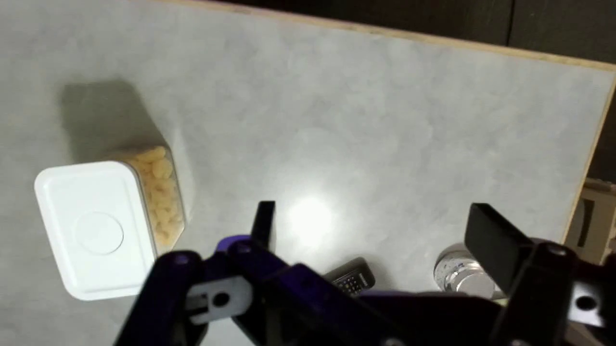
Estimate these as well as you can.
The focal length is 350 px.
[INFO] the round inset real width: 2.0 inches
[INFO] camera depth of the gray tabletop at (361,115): 21.0 inches
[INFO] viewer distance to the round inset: 15.2 inches
